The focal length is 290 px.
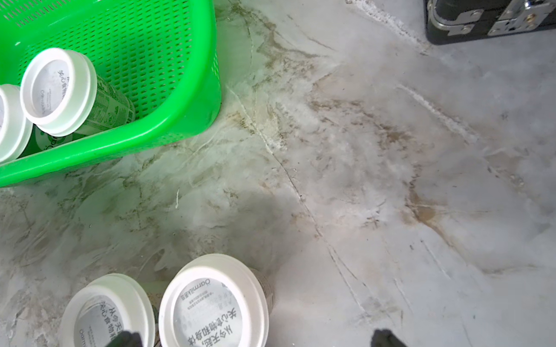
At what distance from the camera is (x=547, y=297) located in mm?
198

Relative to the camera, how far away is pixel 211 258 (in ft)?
0.594

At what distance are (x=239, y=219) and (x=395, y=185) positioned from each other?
0.132 metres

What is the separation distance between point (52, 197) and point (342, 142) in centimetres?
33.0

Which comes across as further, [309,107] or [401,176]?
[309,107]

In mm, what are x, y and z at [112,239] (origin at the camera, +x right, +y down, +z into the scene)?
(-175, 65, 286)

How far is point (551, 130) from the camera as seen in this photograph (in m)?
0.216

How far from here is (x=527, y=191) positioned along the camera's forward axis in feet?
0.696

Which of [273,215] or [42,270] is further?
[42,270]

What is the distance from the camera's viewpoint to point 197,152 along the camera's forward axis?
11.05 inches

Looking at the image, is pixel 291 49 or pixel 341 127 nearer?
pixel 341 127

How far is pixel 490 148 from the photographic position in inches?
8.75

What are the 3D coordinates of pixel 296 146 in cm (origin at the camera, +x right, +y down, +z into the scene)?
(1.5, -2.2, 25.8)

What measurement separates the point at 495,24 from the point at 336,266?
195 mm

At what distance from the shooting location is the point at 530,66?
0.227 metres

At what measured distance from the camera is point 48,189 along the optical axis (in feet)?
1.052

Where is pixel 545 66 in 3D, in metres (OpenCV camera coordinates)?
(0.191, -0.072, 0.224)

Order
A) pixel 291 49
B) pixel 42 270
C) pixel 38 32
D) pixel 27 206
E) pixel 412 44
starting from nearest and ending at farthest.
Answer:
1. pixel 412 44
2. pixel 291 49
3. pixel 42 270
4. pixel 27 206
5. pixel 38 32

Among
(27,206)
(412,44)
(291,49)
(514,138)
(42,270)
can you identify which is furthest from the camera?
(27,206)

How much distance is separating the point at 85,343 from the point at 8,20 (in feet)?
1.334

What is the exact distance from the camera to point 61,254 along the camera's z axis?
298mm

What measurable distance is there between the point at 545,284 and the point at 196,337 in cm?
23.0

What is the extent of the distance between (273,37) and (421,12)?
0.128 meters
